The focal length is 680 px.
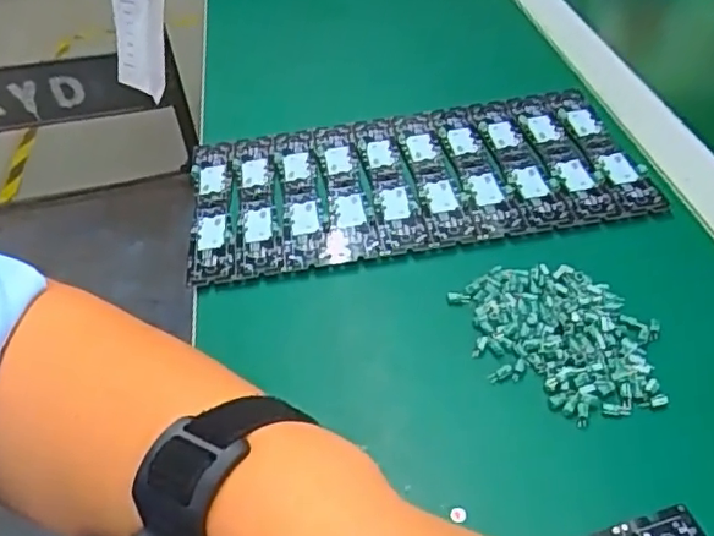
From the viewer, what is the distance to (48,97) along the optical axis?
1247 millimetres

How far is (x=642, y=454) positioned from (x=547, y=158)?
224 millimetres

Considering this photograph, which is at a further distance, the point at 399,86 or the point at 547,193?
the point at 399,86

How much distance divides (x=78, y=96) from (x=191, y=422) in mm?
1164

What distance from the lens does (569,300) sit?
358mm

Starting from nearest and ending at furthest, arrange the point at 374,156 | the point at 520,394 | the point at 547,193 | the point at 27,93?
1. the point at 520,394
2. the point at 547,193
3. the point at 374,156
4. the point at 27,93

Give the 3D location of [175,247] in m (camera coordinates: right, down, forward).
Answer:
(-0.389, -0.043, 1.460)

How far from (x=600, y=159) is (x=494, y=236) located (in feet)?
0.335

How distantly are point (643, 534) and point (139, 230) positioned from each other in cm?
135.0

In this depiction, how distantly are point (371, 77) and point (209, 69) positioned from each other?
218 millimetres

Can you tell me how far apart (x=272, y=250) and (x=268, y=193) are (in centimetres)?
5.9

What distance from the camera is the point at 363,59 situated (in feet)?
2.920

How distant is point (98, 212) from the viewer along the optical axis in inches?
58.62

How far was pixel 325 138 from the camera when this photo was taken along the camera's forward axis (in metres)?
0.488

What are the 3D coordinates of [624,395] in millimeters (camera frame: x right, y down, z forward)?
(124, 59, 316)

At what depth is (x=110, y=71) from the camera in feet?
4.017

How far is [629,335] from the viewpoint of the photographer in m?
0.338

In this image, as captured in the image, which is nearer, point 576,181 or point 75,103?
point 576,181

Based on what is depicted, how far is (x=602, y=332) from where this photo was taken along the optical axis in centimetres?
33.5

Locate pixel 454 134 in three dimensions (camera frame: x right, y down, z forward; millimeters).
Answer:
(69, -96, 487)

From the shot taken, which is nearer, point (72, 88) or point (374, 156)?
point (374, 156)

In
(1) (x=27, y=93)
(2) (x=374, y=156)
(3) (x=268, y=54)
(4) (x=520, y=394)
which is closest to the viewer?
(4) (x=520, y=394)

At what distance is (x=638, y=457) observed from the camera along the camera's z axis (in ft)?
0.968
